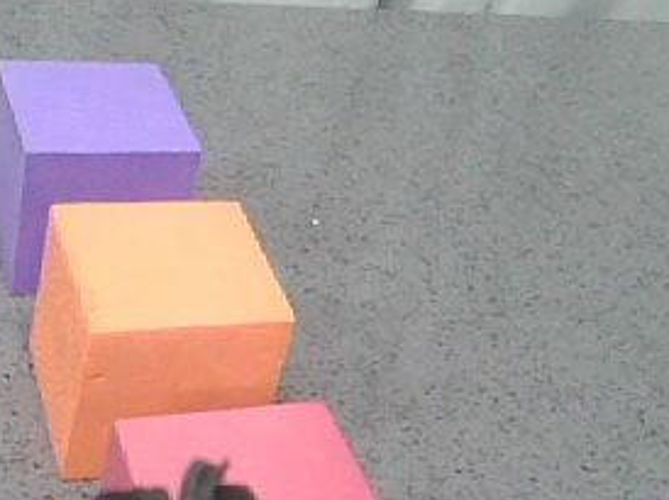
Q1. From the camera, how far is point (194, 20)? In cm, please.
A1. roughly 61.4 cm

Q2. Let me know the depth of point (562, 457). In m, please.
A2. roughly 0.411 m

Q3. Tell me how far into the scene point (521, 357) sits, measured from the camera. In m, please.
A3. roughly 0.450 m

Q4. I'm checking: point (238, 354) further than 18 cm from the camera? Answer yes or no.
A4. yes

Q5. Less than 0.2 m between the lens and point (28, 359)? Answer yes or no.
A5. no

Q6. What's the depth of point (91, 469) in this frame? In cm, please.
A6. roughly 34.7 cm

